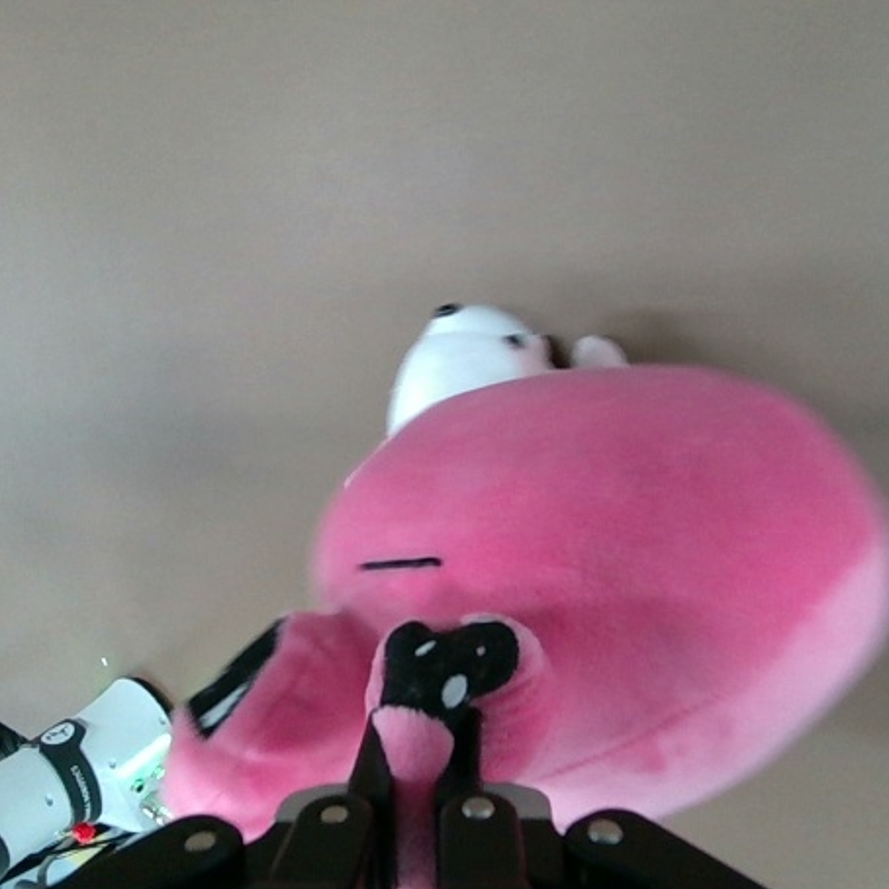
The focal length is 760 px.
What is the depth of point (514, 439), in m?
0.202
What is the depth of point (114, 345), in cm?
83.5
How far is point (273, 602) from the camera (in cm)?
81.9
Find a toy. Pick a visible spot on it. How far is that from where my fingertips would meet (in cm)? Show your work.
Where the fingertips would meet: pixel (424, 749), depth ≈ 16.4 cm
Toy: pixel (637, 562), depth ≈ 17.9 cm
Forward = object depth - fingertip depth = 17.9 - 16.4 = 1.5 cm
Right of the fingertips ≈ 4.9 cm
Down from the fingertips ≈ -3.9 cm
Distance = √(forward² + right² + down²) = √(1.5² + 4.9² + (-3.9)²) = 6.4 cm
